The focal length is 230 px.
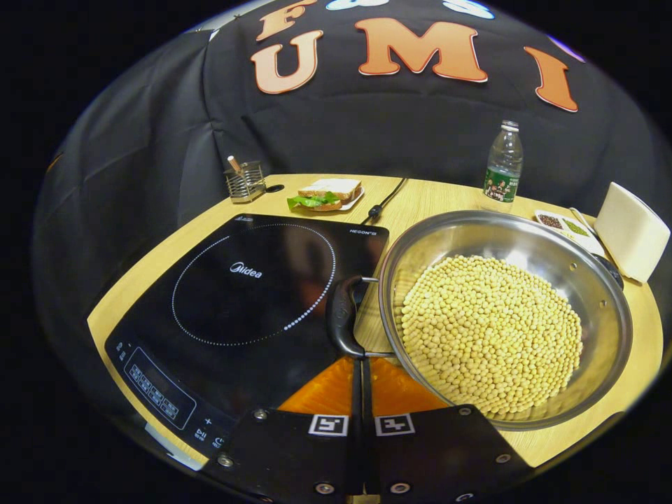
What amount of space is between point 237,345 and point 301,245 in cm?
15.4

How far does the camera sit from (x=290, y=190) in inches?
23.39

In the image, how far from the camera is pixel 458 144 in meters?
0.50

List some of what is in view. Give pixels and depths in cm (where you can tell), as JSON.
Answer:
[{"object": "sandwich", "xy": [326, 192], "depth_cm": 42.7}, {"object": "bottle", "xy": [502, 164], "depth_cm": 27.0}, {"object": "table", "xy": [638, 329]}, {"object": "white box", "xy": [631, 231]}, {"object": "induction cooktop", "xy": [246, 294], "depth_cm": 21.2}]

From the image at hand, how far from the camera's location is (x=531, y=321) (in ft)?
0.54

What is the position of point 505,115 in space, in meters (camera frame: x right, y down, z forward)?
(0.447, -0.437, 0.370)

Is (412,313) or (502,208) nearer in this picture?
(412,313)

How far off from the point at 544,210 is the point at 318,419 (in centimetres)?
62.6

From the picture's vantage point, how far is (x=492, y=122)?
0.41 m

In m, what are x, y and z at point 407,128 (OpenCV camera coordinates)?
(0.195, -0.408, 0.537)

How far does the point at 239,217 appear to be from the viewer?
373 mm

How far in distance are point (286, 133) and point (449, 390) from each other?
885mm

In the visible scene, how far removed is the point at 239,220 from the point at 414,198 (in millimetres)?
364

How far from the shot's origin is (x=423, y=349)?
17.6cm

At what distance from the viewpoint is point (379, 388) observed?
0.09 m

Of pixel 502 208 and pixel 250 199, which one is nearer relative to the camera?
pixel 502 208

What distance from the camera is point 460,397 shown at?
128 mm
